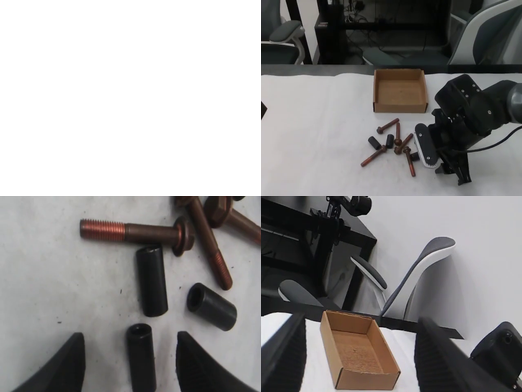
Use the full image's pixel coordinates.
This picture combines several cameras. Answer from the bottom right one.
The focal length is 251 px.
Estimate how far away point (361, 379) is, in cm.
38.9
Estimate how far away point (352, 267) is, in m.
1.16
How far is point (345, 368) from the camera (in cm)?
41.3
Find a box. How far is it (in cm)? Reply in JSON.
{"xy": [349, 371], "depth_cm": 37.6}
